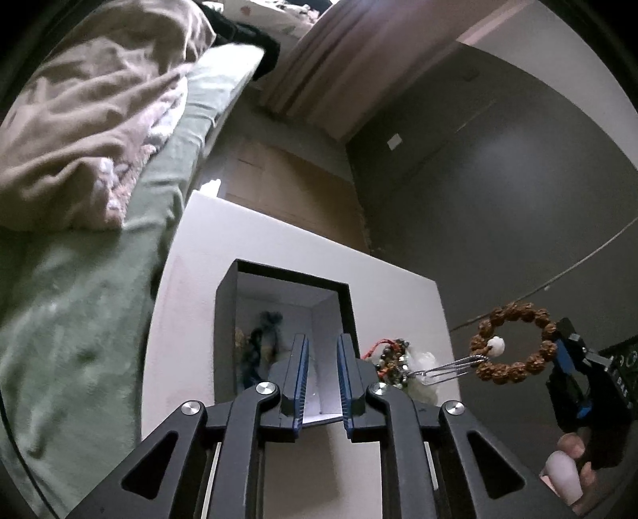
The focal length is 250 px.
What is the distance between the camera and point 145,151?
202 mm

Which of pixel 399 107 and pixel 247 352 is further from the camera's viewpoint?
pixel 399 107

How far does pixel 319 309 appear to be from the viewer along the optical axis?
0.787 feet

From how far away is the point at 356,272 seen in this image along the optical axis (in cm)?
32.7

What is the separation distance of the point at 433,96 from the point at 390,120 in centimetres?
33.4

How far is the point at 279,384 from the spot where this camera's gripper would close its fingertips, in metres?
0.055

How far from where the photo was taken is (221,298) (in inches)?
7.01

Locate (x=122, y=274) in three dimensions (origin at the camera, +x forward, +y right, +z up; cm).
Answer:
(15.9, -17.0, 0.2)

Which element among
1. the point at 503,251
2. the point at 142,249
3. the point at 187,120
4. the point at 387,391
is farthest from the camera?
the point at 503,251

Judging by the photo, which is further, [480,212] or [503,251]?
[480,212]

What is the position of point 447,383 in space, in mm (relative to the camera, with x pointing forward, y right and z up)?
(337, 208, -175)

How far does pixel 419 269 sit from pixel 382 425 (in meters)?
0.913

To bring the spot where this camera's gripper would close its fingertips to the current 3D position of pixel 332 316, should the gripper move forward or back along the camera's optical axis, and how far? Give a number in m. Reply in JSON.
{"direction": "forward", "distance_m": 0.092}

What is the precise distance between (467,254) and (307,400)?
0.762m

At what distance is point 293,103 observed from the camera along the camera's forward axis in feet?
3.968

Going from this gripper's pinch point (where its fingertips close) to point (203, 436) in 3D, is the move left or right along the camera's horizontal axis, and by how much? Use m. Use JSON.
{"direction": "left", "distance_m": 0.034}

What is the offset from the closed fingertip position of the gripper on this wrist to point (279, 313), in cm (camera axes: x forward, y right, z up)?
(9.8, -3.9, 0.0)

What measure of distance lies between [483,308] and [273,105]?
4.911ft

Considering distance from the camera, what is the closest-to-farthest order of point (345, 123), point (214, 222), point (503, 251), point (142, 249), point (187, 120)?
point (142, 249) → point (214, 222) → point (187, 120) → point (503, 251) → point (345, 123)

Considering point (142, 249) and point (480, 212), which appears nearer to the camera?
point (142, 249)

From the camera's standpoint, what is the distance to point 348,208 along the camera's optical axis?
1.245 meters

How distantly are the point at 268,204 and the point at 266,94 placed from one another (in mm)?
832

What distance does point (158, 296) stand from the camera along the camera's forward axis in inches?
6.62

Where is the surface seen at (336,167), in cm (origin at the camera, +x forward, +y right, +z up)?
(138.4, 9.4, 66.5)

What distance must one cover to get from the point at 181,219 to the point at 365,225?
1.115 meters

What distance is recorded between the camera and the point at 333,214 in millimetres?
1141

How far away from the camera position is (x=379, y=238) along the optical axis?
1.128 meters
